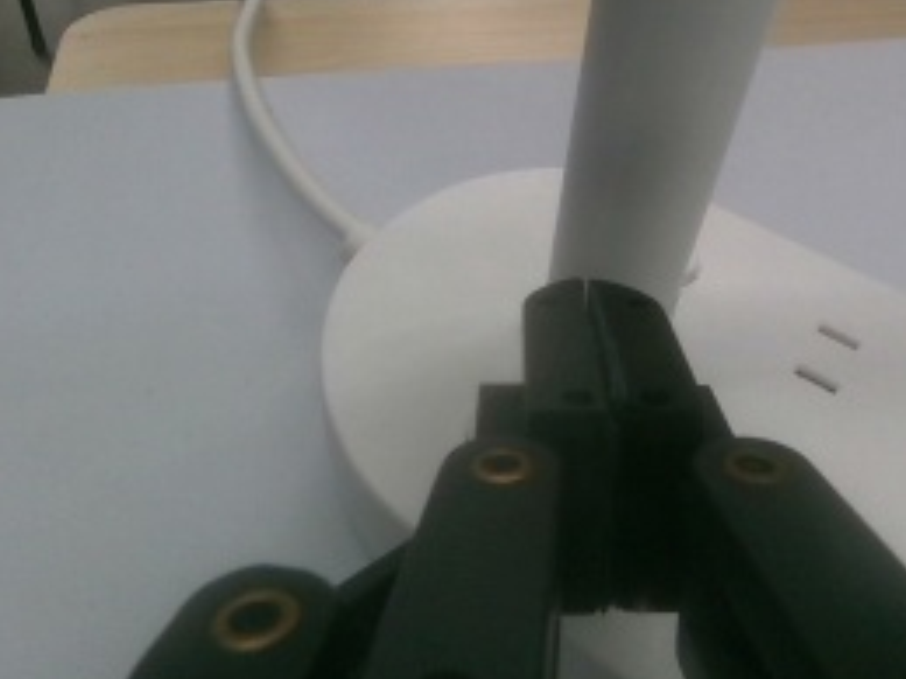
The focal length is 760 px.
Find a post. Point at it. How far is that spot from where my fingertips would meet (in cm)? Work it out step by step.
Where the fingertips would meet: at (575, 348), depth ≈ 11.4 cm
Post: at (669, 71), depth ≈ 9.1 cm
Ahead = object depth - fingertip depth = 9.1 - 11.4 = -2.3 cm
Right of the fingertips ≈ 1.0 cm
Down from the fingertips ≈ -3.5 cm
Straight-line distance = √(ahead² + right² + down²) = √((-2.3)² + 1.0² + (-3.5)²) = 4.3 cm
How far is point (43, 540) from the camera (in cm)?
14.1
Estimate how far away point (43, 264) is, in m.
0.187
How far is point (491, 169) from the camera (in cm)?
22.2
